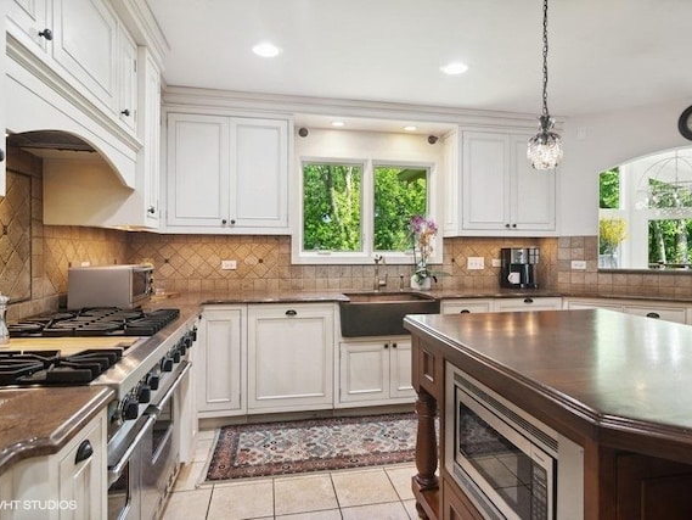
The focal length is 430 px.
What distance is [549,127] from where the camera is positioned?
2.01m

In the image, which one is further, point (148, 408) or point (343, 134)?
point (343, 134)

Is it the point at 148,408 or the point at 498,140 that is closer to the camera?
the point at 148,408

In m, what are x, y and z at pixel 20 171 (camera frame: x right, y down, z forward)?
(-1.45, -0.40, 1.98)

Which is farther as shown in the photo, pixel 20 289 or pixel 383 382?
pixel 383 382

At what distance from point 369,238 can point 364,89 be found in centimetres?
128

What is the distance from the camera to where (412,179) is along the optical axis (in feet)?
13.4

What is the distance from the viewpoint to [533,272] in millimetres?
3940

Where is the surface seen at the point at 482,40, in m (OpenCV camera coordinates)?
(0.80, -1.28, 2.49)

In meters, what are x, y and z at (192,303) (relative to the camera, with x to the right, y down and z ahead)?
(-0.98, 0.28, 2.80)

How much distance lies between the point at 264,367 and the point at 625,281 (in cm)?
320

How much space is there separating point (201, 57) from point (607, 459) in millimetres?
2943

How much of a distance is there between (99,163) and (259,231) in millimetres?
1286

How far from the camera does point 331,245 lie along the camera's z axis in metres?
3.90

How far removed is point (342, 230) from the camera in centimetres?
393

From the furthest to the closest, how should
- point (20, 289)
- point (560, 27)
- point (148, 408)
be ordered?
point (560, 27)
point (20, 289)
point (148, 408)

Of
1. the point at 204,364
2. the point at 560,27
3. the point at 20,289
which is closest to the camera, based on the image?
the point at 20,289

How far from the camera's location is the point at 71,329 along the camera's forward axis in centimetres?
171

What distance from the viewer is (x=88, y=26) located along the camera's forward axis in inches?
68.3

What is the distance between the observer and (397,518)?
6.58ft

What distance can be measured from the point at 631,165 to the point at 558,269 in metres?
1.34

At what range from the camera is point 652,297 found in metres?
3.24

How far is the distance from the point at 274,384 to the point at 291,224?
4.01ft
